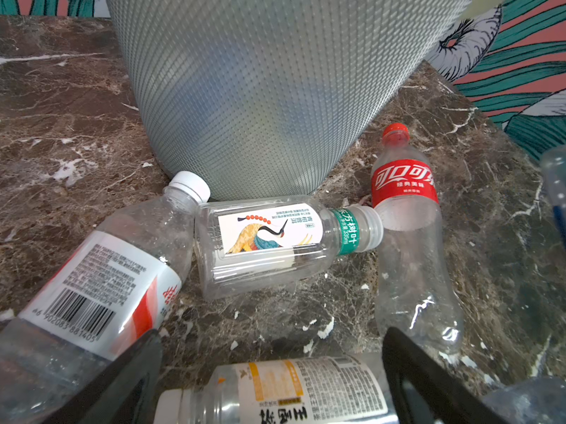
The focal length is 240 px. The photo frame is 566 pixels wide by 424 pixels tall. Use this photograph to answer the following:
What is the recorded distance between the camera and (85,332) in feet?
0.361

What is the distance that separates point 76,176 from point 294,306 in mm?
222

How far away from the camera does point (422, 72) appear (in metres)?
0.534

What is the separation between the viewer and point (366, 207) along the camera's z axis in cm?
23.0

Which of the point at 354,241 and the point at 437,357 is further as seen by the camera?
the point at 437,357

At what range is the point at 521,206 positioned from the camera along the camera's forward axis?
39.1 centimetres

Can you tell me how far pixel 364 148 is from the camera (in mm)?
346

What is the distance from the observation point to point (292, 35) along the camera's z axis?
103 millimetres

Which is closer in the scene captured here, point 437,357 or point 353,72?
point 353,72

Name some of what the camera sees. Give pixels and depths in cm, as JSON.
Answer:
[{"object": "yellow-labelled bottle", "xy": [304, 389], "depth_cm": 13.6}]

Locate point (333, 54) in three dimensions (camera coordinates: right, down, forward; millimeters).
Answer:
(23, -69, 110)

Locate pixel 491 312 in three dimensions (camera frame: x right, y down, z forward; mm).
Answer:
(224, 101, 273)

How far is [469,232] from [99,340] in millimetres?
397

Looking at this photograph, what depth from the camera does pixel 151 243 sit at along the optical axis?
0.140 meters

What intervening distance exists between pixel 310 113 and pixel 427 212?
0.517 feet

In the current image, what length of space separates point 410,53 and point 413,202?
141mm

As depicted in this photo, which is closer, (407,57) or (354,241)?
(407,57)

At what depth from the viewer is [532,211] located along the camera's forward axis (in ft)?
1.285
